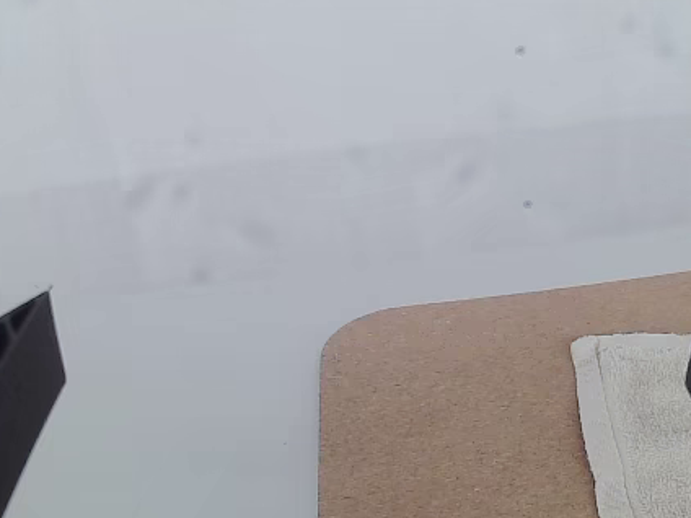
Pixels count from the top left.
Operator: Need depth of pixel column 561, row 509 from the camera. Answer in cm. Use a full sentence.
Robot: Seen from the camera, pixel column 561, row 509 lies at a depth of 34.1 cm.
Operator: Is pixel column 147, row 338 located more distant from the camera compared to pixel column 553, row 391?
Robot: Yes.
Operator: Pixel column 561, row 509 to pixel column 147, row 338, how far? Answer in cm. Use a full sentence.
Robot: Measured point to point, pixel column 561, row 509 and pixel column 147, row 338 are 24.2 cm apart.
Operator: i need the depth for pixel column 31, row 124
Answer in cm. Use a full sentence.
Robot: The camera is separated from pixel column 31, row 124 by 76.5 cm.
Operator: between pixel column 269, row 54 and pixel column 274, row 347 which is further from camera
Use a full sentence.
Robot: Depth comparison of pixel column 269, row 54 and pixel column 274, row 347: the farther is pixel column 269, row 54.
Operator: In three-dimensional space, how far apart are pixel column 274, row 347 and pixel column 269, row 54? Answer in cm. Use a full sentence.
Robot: Pixel column 274, row 347 and pixel column 269, row 54 are 35.0 cm apart.
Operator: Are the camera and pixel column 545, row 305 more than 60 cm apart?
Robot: No.
